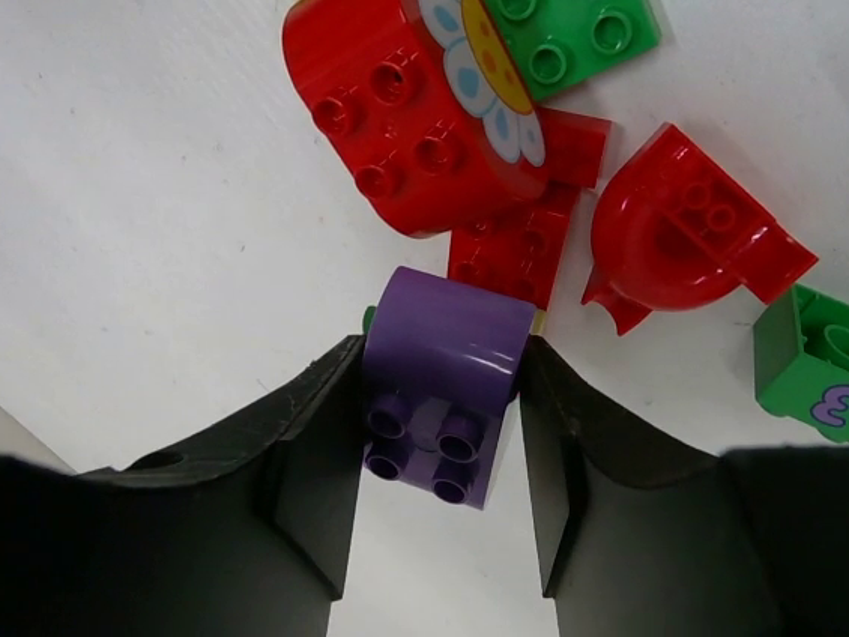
**How wide is the purple lego at pixel <447, 340>, for grasping purposes (cm)?**
3.2

**The purple lego at pixel <447, 340> is how far from the red lego at pixel <679, 235> (cm)?**
6.5

**How long is the purple lego at pixel <447, 340> in reality (cm)?**
4.8

